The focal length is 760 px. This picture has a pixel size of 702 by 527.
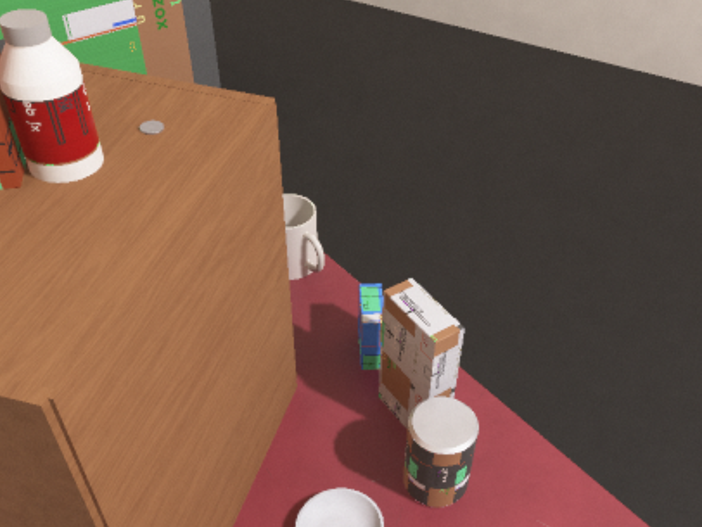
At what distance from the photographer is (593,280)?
2.088 m

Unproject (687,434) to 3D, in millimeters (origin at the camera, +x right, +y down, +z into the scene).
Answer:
(779, 396, 1693)

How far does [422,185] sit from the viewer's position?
241.8 centimetres

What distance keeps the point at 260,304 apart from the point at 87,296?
0.870 ft

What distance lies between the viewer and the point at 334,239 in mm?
2216

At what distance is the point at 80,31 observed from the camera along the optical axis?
113.1 cm

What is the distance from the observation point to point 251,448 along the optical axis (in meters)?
0.825

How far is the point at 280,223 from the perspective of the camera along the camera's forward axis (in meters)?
0.775

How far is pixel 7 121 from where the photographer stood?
0.587 m

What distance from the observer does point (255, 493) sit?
845mm

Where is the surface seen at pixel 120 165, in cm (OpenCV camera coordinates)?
(-17.9, -7.6, 62.1)

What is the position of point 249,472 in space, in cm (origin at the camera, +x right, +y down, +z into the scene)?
(-11.0, 22.9, 83.6)

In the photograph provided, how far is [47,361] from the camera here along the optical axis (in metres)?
0.467
